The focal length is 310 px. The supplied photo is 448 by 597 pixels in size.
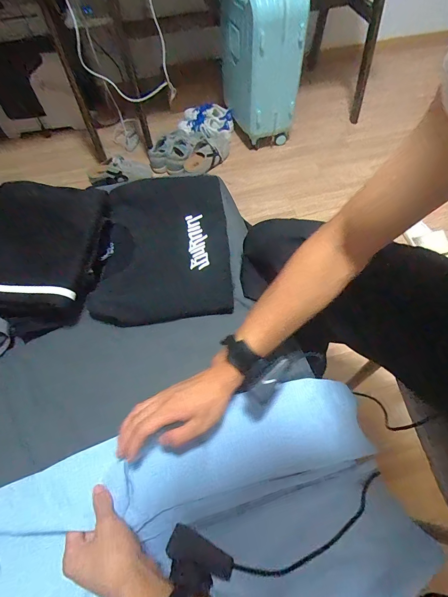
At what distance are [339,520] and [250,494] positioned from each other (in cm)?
12.2

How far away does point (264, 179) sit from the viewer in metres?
1.364

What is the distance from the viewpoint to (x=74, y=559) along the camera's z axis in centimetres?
35.9

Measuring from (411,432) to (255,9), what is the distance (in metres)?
1.312

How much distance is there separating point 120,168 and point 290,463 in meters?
1.343

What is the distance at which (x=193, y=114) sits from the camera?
1.534m

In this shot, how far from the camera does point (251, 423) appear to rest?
0.492 meters

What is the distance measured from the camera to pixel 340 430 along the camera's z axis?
0.511 m

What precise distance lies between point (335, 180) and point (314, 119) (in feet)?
1.239

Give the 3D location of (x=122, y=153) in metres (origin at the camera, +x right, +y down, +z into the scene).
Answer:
(-0.502, -0.719, 1.558)

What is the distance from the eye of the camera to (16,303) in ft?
1.808

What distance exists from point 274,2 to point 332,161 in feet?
2.028

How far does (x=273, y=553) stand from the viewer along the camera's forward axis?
0.399 meters

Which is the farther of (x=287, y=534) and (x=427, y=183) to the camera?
(x=287, y=534)

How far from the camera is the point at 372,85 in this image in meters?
1.954

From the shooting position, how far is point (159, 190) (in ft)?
2.264

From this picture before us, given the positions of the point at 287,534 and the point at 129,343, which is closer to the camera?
the point at 287,534

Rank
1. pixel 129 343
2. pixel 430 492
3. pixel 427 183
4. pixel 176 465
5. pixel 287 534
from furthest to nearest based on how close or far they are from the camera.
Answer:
pixel 430 492
pixel 129 343
pixel 176 465
pixel 287 534
pixel 427 183

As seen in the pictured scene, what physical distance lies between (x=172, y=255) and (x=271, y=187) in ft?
2.814

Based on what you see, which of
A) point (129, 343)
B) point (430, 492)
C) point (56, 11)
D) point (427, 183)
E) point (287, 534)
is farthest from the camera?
point (56, 11)

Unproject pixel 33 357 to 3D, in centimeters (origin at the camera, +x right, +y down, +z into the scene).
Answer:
(-34.7, 10.8, 57.4)

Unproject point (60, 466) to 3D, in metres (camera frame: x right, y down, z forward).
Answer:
(-0.236, 0.242, 0.454)

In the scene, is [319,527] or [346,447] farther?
[346,447]
